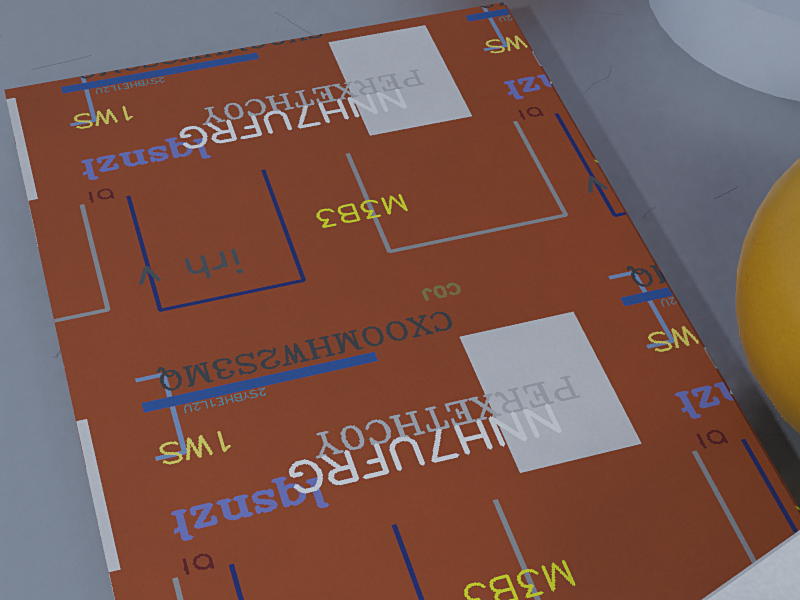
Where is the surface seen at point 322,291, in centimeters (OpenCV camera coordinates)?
(-1.6, -0.2, 34.3)

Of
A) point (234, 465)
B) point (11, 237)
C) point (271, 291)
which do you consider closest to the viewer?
point (234, 465)

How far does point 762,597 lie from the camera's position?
0.733 ft

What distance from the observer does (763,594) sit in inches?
8.81

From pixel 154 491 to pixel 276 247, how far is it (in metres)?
0.069

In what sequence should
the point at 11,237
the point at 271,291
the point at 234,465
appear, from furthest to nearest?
the point at 11,237 → the point at 271,291 → the point at 234,465

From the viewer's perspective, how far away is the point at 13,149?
396 millimetres

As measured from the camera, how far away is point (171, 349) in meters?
0.331

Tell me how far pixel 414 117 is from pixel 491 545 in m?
0.123

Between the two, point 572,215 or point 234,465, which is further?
point 572,215

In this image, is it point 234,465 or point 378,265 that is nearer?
point 234,465

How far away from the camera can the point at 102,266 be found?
34.7cm

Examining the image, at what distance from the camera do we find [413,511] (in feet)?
0.998

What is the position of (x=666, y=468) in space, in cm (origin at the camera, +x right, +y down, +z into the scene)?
(5.2, 3.3, 31.2)

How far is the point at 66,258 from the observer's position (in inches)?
13.73

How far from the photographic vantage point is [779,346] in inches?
11.96

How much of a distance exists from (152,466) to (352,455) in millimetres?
39

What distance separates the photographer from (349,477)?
309 millimetres

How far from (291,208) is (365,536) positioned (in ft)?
0.296

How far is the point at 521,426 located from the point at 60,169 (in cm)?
12.6

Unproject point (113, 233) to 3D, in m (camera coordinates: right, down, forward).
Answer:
(-0.063, -0.015, 0.354)

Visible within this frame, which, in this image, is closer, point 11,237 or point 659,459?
point 659,459

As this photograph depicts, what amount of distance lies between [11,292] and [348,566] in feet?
0.377
